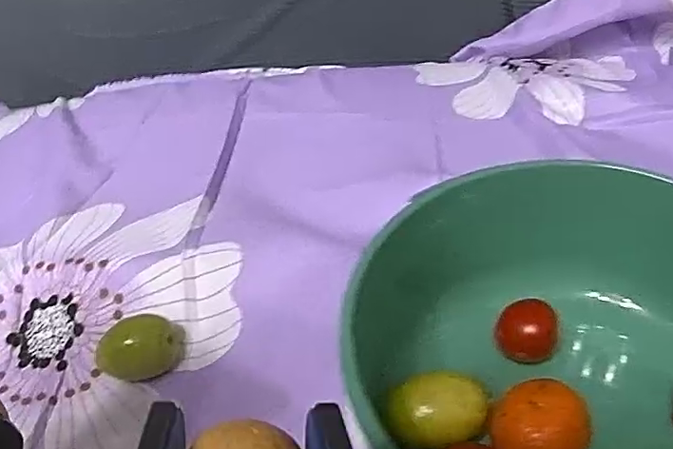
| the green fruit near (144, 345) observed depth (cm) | 29 |
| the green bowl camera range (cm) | 24 |
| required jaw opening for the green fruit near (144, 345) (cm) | 5 |
